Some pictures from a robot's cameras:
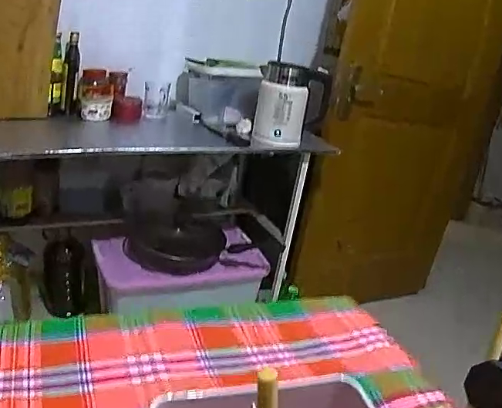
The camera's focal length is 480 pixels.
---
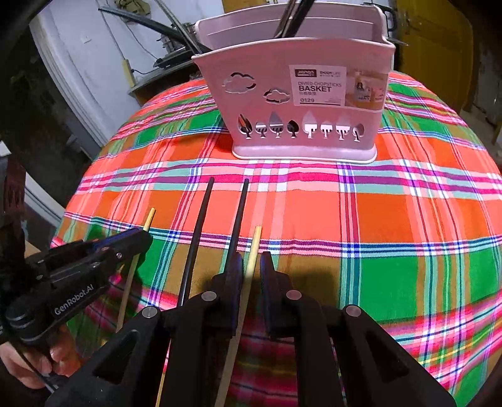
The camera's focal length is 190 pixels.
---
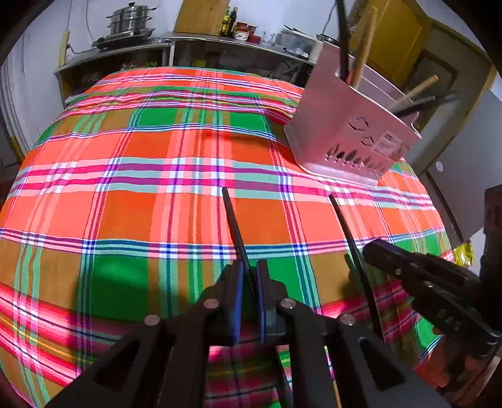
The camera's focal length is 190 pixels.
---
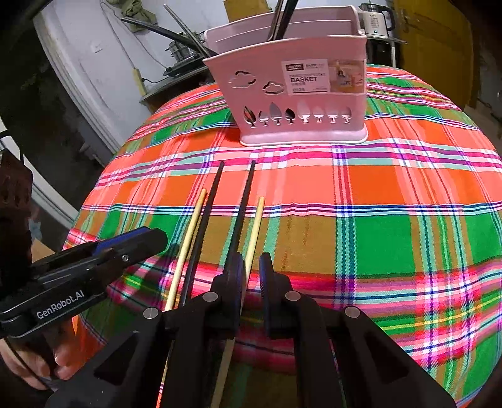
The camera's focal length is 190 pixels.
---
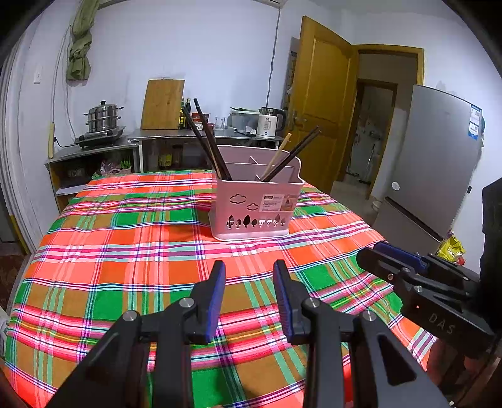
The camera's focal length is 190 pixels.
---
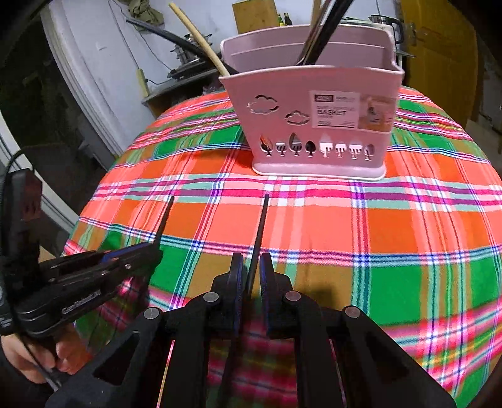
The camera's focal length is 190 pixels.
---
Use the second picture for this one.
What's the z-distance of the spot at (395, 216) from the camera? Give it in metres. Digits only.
0.11
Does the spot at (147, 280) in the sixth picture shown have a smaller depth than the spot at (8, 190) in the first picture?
yes
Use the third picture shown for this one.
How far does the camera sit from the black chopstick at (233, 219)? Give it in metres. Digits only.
0.15
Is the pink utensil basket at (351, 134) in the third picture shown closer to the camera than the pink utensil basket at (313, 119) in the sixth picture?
no
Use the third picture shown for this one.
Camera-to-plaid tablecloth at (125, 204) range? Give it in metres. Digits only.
0.13
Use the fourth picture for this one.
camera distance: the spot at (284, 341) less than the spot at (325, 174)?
yes
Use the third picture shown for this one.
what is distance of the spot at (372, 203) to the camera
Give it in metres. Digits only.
0.21
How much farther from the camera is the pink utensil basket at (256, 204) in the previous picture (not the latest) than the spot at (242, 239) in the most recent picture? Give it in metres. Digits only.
0.15
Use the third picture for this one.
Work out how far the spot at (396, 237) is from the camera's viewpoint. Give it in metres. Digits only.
0.19
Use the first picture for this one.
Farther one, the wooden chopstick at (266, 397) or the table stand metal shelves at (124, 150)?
table stand metal shelves
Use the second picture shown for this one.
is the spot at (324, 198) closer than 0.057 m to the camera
no
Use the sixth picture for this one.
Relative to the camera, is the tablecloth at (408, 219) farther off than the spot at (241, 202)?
no
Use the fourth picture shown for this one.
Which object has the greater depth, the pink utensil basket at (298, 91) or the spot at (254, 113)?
spot at (254, 113)
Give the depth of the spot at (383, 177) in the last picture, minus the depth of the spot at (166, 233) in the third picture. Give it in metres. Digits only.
0.03
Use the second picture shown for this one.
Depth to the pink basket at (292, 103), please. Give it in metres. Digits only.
0.13
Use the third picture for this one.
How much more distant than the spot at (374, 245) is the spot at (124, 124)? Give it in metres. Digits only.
0.04
